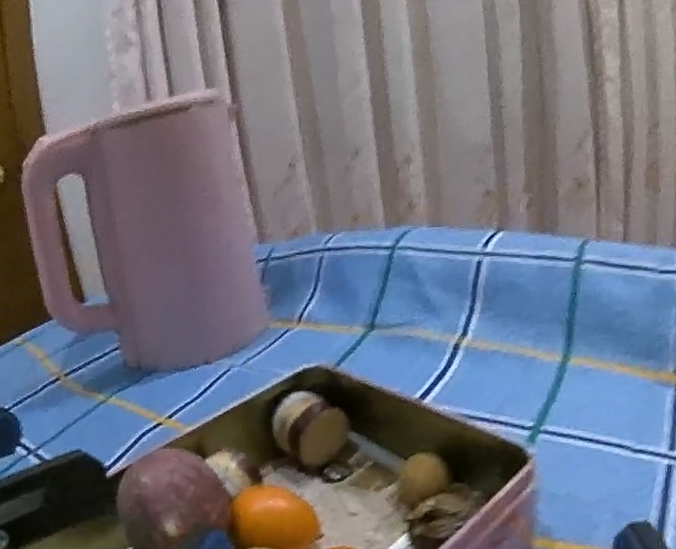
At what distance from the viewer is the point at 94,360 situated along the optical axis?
477mm

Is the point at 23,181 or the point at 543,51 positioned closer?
the point at 23,181

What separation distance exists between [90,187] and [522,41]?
3.851ft

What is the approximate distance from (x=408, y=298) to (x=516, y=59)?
1.046 metres

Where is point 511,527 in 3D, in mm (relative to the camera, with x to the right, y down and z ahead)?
(66, 97, 190)

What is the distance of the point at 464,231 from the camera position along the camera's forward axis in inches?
18.18

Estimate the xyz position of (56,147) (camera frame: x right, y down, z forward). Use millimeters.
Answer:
(-211, -103, 372)

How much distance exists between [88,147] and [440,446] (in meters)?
0.334

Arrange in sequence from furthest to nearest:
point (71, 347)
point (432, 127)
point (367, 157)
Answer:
point (432, 127)
point (367, 157)
point (71, 347)

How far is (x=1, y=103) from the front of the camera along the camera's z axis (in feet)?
3.019

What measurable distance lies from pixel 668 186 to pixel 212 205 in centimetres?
160.6

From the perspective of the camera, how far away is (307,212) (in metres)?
1.110

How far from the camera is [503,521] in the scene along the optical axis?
18.3cm

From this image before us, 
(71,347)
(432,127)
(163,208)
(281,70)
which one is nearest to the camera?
(163,208)

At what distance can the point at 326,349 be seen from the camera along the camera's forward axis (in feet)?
1.391

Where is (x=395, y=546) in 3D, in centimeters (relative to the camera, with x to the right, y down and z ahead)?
(2.3, 11.9, 22.2)

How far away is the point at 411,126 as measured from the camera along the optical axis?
1207 millimetres

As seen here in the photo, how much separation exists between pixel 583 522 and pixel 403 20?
113.9 cm

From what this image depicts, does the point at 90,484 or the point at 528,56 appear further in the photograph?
the point at 528,56

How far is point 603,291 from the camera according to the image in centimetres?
35.3

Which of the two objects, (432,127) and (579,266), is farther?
(432,127)

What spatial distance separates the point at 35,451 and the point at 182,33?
813 millimetres

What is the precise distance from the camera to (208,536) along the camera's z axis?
10.2 centimetres
